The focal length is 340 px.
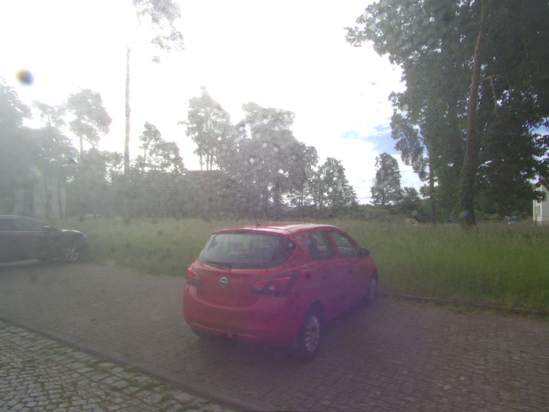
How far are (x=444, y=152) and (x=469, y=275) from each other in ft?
73.5

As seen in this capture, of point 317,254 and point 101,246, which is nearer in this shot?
point 317,254

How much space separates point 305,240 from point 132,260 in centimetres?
847

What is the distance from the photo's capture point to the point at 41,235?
10.7 m

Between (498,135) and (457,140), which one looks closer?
(498,135)

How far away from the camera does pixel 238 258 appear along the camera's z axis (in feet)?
13.1

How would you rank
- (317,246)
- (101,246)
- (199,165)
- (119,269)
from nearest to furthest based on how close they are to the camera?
(317,246) → (119,269) → (101,246) → (199,165)

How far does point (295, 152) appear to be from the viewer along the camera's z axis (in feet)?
169

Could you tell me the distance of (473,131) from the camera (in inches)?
835

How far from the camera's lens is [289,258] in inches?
146

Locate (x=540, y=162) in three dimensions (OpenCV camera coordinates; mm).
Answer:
(19119, -3011, 23969)

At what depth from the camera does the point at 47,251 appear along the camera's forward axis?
10820 mm

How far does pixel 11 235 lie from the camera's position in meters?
10.1

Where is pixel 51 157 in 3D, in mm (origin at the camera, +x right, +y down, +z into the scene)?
(-47018, -9884, 72037)

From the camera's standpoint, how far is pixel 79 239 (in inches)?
459

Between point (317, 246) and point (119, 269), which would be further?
point (119, 269)

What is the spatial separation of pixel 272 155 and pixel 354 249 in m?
55.1

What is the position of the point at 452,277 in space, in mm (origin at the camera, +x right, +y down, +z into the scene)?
(3402, 1309, 6351)

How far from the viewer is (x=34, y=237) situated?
415 inches

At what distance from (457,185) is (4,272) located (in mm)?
28177

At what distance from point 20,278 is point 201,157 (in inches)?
1916

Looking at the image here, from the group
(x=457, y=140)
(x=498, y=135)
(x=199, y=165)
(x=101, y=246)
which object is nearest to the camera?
(x=101, y=246)

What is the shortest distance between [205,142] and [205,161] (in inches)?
367
